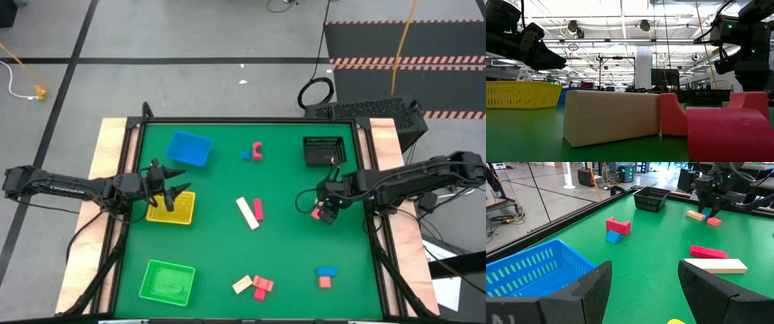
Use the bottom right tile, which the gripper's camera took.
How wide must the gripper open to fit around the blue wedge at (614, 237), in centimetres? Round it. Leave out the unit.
3
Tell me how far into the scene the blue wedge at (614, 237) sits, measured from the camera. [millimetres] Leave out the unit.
353
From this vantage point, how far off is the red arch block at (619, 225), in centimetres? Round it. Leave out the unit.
38
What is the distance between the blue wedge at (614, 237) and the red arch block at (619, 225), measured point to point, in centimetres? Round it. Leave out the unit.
4
